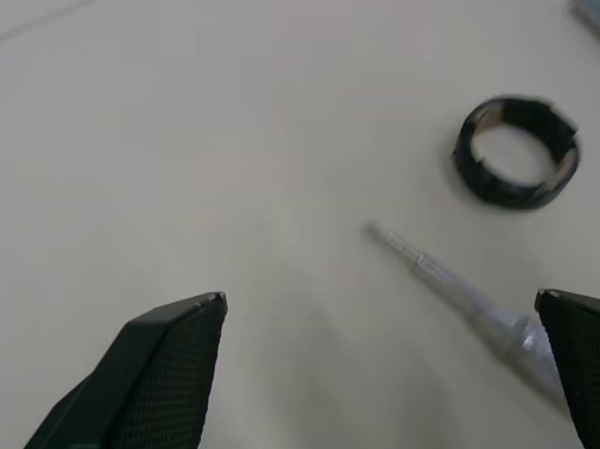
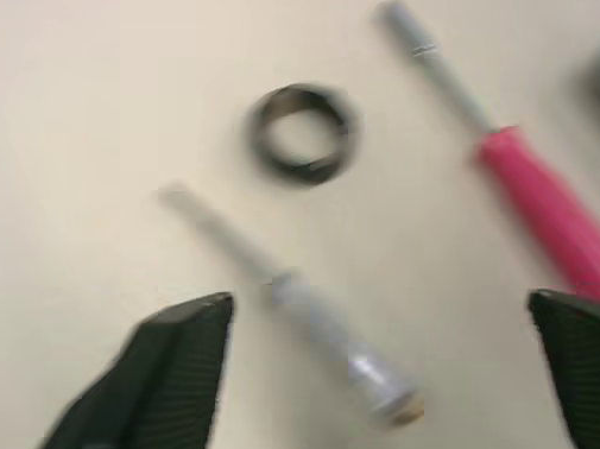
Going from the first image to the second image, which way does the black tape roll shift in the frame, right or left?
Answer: left
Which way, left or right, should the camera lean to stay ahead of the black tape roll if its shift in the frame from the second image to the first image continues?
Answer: right
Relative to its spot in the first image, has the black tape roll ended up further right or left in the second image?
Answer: left
